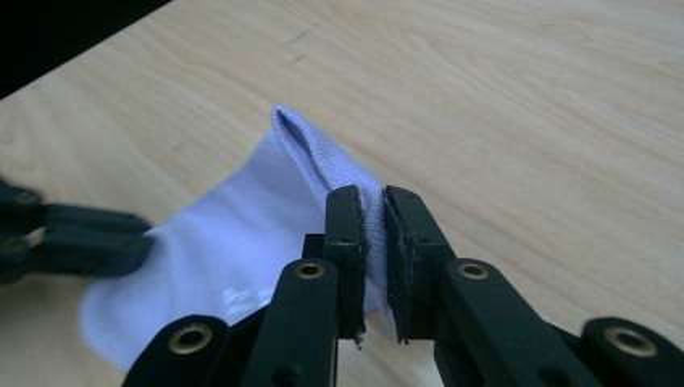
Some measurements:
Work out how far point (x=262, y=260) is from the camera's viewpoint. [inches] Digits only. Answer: 6.0
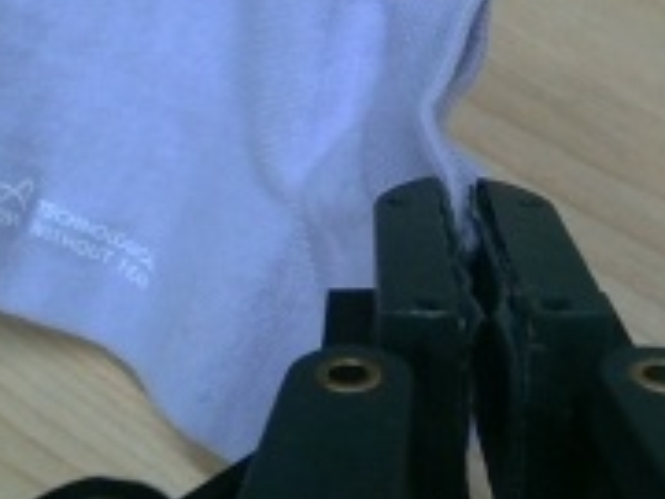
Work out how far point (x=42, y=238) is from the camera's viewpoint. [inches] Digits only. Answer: 6.5
